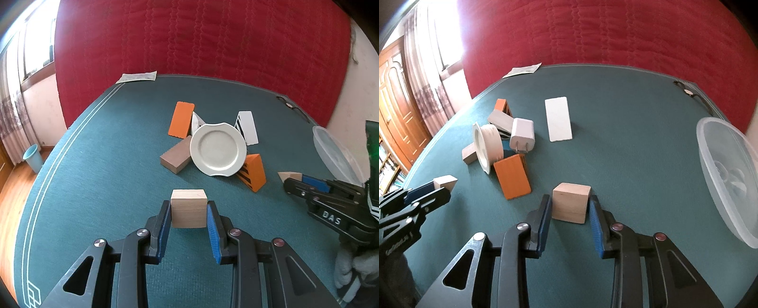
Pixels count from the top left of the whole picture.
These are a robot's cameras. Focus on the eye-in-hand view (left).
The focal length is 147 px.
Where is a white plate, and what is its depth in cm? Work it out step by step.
Pixel: (217, 150)
Edges: (189, 150), (246, 150)
Size in the image = 246 − 189 = 57 px
Actual size ≈ 6.7 cm
Depth = focal length × actual size / size in the image = 147 × 6.7 / 57 = 17.3 cm
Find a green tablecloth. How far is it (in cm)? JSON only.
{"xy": [107, 154], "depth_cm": 18.6}
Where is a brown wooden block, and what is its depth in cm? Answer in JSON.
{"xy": [175, 160], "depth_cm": 17.2}
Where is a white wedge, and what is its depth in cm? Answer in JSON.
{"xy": [247, 126], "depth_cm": 22.9}
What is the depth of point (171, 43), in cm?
42.5
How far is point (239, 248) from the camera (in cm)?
6.1
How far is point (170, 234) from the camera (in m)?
0.126
